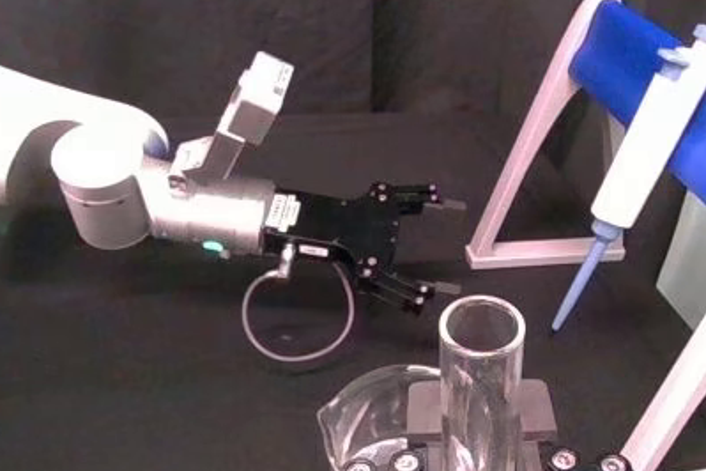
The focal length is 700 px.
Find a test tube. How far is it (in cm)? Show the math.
Position in the image: (480, 328)
Endpoints: (443, 420), (519, 420)
Size in the image = 519 − 443 = 76 px
Physical size ≈ 1.6 cm
Depth = focal length × physical size / size in the image = 700 × 1.6 / 76 = 14.7 cm
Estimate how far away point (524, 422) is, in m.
0.145
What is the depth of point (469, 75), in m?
0.989
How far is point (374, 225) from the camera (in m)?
0.525
